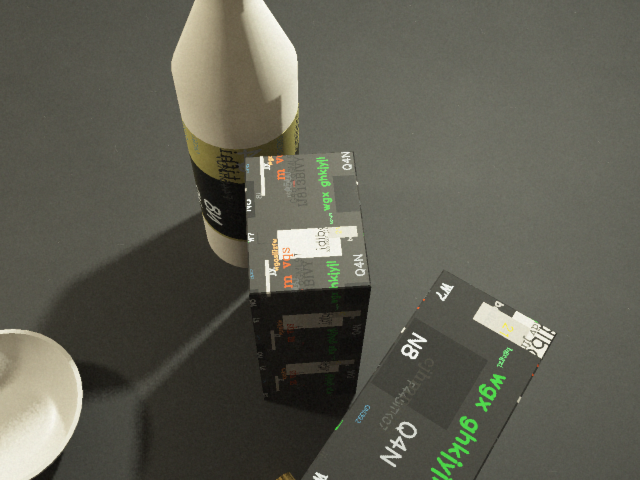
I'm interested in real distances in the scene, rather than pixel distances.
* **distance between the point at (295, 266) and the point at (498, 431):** 14 centimetres.
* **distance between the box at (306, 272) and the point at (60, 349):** 21 centimetres.
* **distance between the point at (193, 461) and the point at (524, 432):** 23 centimetres.
